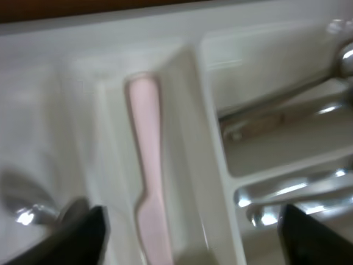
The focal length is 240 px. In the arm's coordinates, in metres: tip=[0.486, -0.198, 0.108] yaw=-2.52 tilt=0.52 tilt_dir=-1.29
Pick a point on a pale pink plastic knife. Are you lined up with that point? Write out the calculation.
Pale pink plastic knife: pixel (146, 169)
Going straight down, the gripper lands at: (170, 176)
Gap right in the picture ≈ -0.020 m
Gap up in the picture ≈ 0.005 m
Picture right, in the arm's axes = (cos(yaw), sin(yaw)) = (cos(-2.52), sin(-2.52)) = (-0.813, -0.582)
Picture up, in the arm's axes = (-sin(yaw), cos(yaw)) = (0.582, -0.813)
Move = gap right · picture right + gap up · picture up = -0.020 · (-0.813, -0.582) + 0.005 · (0.582, -0.813) = (0.019, 0.008) m
New position = tip + move = (0.486, -0.198) + (0.019, 0.008) = (0.505, -0.190) m
Distance to move = √(0.019² + 0.008²) = 0.021 m
Lined up (within 0.02 m)? 0.021 ≥ 0.02, so no
